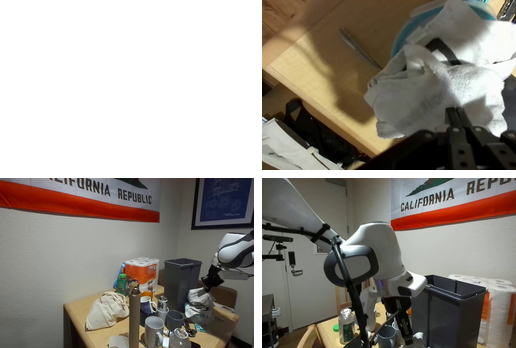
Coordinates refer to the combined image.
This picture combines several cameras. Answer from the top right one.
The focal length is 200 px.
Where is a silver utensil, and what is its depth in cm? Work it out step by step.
Pixel: (359, 49)
Edge pixels: (339, 29), (376, 67)
Span in the image = √((376 - 339)² + (67 - 29)²) = 53 px
Real span ≈ 8.6 cm
Depth = focal length · real span / span in the image = 200 · 8.6 / 53 = 32.5 cm
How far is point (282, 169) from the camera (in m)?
0.906
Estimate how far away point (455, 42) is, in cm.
25.2
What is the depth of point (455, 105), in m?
0.177
